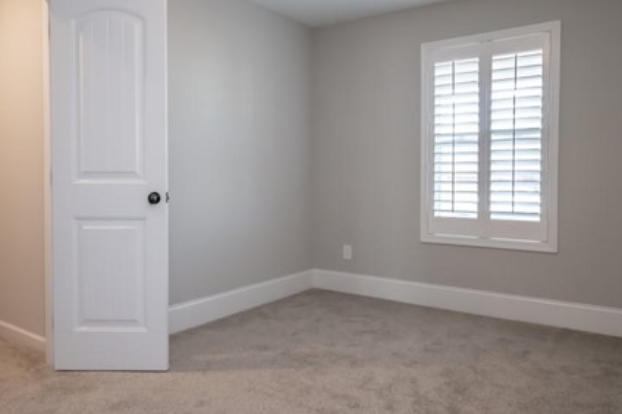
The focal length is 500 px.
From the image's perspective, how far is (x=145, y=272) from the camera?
9.30 feet

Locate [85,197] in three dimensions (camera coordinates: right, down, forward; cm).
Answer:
(-125, -5, 278)

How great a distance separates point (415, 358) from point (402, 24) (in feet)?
9.08

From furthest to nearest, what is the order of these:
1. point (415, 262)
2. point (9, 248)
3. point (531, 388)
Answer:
1. point (415, 262)
2. point (9, 248)
3. point (531, 388)

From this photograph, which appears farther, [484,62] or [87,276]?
[484,62]

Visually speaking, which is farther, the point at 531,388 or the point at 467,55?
the point at 467,55

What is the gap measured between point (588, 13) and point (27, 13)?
3740mm

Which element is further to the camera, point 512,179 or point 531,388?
point 512,179

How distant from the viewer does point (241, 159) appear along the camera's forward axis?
413 centimetres

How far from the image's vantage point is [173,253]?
3554mm

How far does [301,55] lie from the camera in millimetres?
4716

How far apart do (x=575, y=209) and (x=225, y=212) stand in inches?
102

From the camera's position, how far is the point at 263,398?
249 centimetres

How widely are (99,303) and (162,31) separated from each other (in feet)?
5.14

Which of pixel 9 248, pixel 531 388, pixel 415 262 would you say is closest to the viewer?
pixel 531 388

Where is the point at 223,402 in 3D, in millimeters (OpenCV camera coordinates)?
(-421, 938, 2445)

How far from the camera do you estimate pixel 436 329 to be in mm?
3597

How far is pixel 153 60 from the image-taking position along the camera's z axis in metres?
2.79

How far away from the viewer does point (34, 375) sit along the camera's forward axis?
2752mm

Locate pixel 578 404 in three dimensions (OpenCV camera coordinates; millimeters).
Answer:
(1273, 936, 2449)

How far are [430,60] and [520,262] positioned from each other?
5.75 feet

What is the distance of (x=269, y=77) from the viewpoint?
4.36 metres

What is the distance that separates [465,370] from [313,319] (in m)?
1.31
